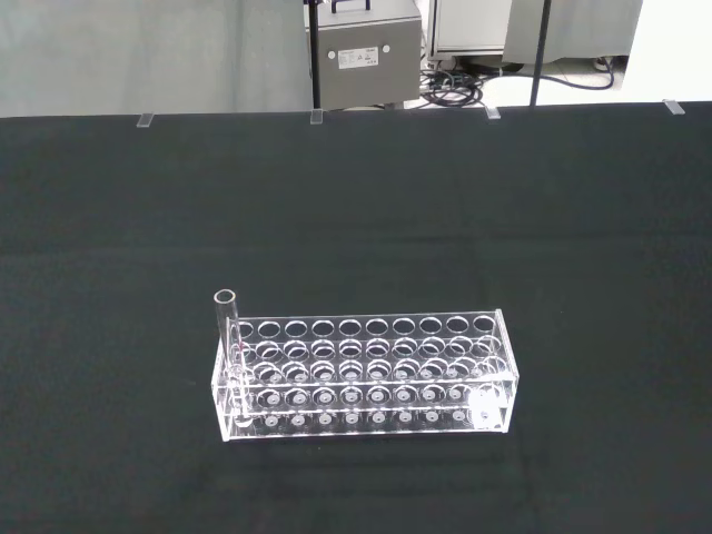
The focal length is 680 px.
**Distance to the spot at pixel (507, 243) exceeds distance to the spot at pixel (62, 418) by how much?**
18.9 cm.

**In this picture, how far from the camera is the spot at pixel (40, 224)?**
84.8 cm.

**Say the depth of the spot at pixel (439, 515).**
54.2 cm.

